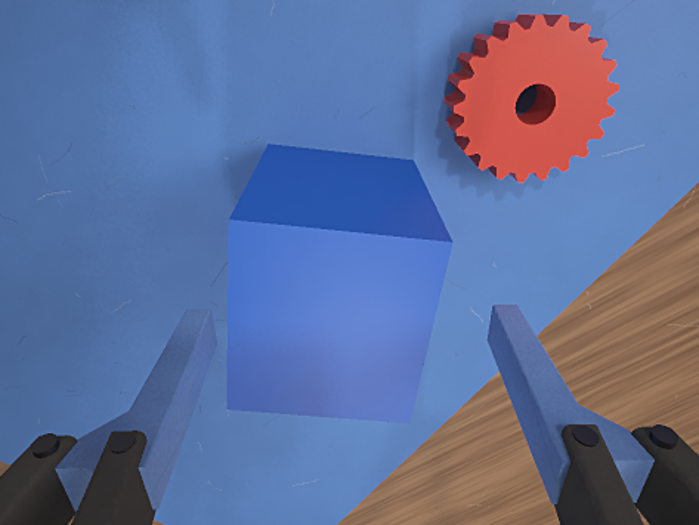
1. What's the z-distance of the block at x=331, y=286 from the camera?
approximately 13.1 centimetres
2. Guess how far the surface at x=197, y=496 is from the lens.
approximately 28.3 centimetres
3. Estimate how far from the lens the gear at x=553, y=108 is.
approximately 16.5 centimetres
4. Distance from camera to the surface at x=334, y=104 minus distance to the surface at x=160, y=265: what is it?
approximately -3.1 centimetres
